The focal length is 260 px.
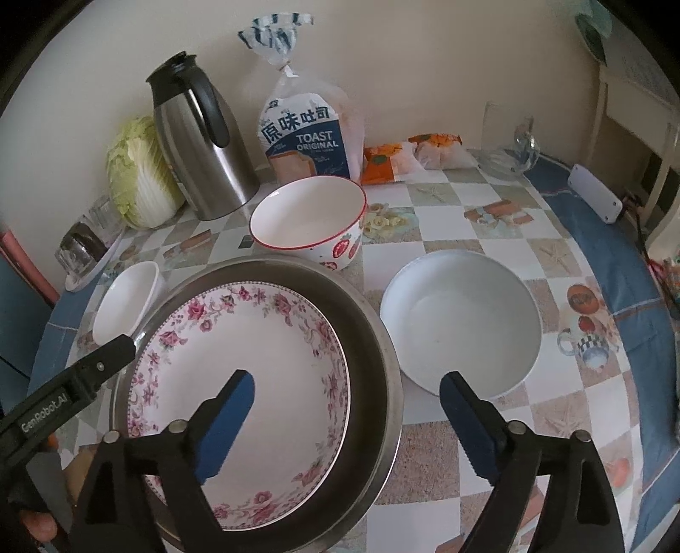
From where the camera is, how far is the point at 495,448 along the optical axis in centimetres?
6.0

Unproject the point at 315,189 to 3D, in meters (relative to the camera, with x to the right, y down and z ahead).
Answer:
(-0.031, -0.121, 0.267)

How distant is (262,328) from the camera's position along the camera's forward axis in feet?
0.653

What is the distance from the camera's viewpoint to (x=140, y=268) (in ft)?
0.788

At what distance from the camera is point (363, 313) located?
0.163m

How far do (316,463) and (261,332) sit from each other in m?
0.110

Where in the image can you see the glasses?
[85, 243]

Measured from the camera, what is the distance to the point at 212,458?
0.065 metres

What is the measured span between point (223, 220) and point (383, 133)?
320 mm

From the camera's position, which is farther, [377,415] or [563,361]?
[563,361]

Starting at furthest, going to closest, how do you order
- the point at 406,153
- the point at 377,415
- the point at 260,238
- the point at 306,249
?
the point at 406,153 → the point at 260,238 → the point at 306,249 → the point at 377,415

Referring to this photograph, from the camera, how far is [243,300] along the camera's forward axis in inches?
7.92

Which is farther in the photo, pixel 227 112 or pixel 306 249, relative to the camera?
pixel 227 112

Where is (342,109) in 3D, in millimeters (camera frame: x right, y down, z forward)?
(-2, -238, 262)

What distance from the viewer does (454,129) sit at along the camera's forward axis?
1.249 feet

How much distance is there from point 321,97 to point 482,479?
0.414m

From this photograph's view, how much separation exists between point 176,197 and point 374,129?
1.242 ft

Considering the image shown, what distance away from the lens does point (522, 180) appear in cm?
32.4
